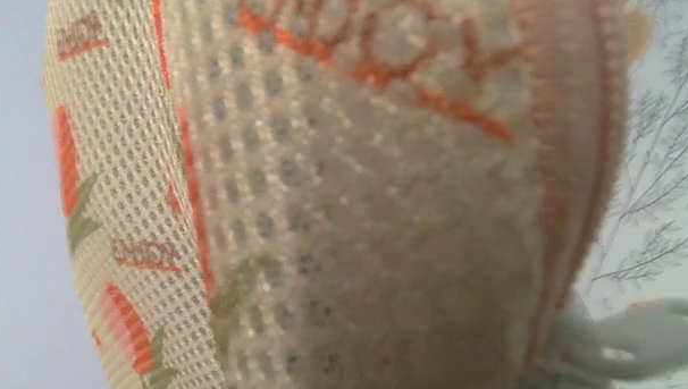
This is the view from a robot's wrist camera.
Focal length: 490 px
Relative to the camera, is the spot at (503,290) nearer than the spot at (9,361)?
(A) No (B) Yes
(B) Yes
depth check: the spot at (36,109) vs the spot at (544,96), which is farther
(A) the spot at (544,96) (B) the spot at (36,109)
(B) the spot at (36,109)
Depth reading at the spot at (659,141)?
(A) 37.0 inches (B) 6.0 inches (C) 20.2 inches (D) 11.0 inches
(D) 11.0 inches
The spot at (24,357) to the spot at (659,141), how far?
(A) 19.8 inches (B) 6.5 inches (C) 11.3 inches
(A) 19.8 inches
